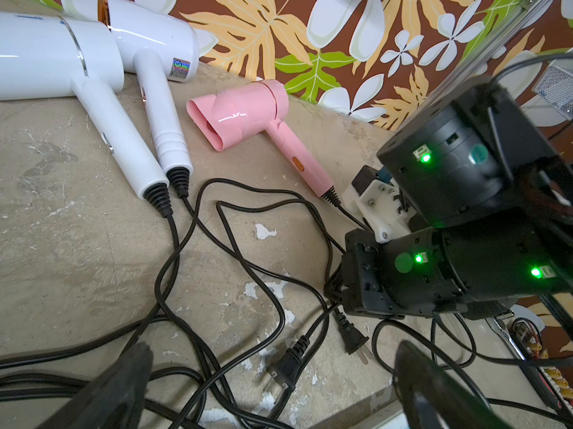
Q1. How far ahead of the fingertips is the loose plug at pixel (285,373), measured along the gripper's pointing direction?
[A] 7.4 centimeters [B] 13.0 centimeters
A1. [A]

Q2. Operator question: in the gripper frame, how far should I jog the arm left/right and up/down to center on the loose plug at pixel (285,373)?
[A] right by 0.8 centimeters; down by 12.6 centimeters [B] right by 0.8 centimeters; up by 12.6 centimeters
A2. [A]

